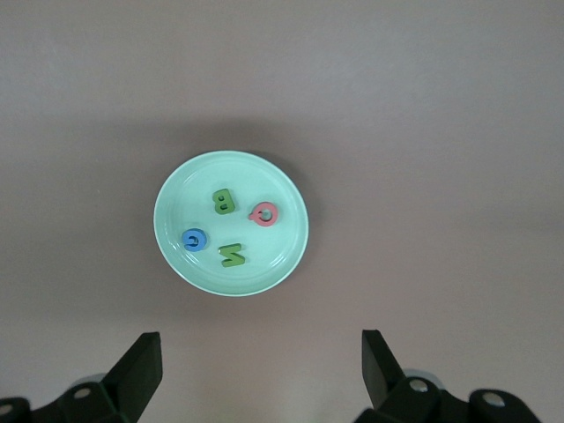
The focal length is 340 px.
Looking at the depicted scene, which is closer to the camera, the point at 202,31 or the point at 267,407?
the point at 202,31

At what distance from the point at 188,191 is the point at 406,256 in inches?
12.05

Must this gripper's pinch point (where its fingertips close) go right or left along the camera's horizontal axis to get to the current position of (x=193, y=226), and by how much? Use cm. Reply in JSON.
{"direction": "left", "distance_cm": 11.1}

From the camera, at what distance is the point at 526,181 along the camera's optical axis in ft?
1.41

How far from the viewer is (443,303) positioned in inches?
19.15

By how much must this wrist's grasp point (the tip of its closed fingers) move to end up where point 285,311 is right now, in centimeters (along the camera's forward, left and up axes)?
(33.6, -1.3, -8.5)

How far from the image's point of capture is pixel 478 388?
0.53m

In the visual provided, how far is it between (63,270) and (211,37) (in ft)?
1.26

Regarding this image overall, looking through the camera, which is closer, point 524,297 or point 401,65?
point 401,65

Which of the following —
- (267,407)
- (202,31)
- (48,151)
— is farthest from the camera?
(267,407)

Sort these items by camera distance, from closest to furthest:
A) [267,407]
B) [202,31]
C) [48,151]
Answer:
[202,31] → [48,151] → [267,407]

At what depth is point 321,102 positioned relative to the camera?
0.41m

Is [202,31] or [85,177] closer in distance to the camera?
[202,31]

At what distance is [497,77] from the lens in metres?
0.39

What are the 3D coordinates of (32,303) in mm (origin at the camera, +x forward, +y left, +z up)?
(513, 383, -138)

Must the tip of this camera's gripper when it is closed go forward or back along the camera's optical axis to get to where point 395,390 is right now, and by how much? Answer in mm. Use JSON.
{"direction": "back", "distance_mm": 61}

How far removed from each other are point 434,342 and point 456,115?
1.075ft

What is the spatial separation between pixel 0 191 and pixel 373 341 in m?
0.54

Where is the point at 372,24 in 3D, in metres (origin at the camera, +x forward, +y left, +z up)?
(0.382, -0.099, 0.213)

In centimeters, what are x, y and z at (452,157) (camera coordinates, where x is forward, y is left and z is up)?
(42.3, -21.0, 6.9)

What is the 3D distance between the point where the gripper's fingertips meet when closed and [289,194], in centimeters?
28.4

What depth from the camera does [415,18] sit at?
0.38 m

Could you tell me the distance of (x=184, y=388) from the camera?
0.55 m

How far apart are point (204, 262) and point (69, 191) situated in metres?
0.20

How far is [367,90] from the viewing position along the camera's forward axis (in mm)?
403

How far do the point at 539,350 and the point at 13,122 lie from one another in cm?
79.6

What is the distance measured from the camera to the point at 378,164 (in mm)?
429
